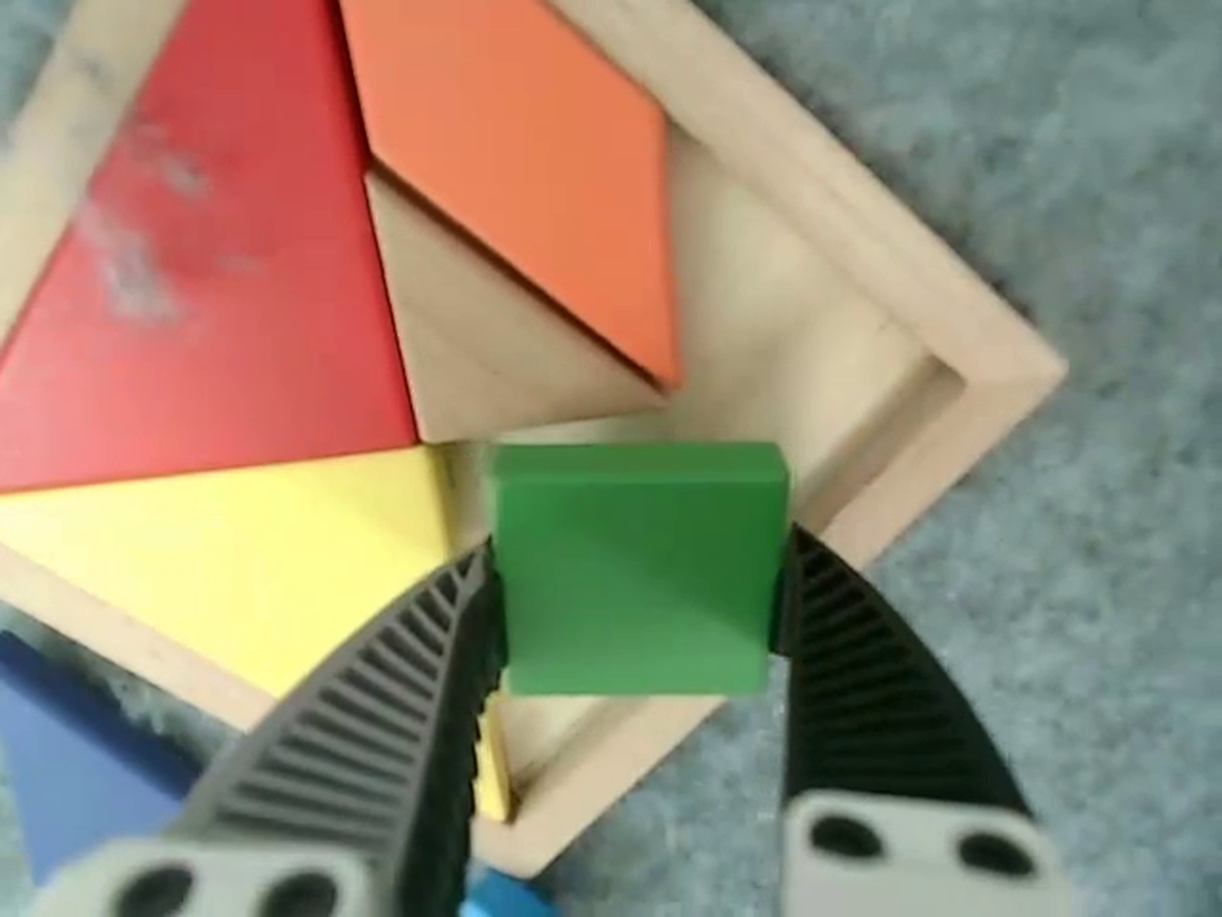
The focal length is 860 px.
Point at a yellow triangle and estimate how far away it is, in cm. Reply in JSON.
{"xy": [249, 566], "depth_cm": 12.6}
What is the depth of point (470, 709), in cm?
9.8
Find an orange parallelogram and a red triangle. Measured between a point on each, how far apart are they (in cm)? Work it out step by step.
Orange parallelogram: pixel (526, 153), depth ≈ 10.3 cm
Red triangle: pixel (212, 266), depth ≈ 10.9 cm
Offset in the image plane ≈ 4.2 cm
Depth offset = 10.9 − 10.3 = 0.6 cm
Straight-line distance = √(offset in the image plane² + depth offset²) = √(4.2² + 0.6²) = 4.2 cm
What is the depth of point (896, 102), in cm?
11.0
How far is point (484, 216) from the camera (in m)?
0.106
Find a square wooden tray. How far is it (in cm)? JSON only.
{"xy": [900, 289], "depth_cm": 11.5}
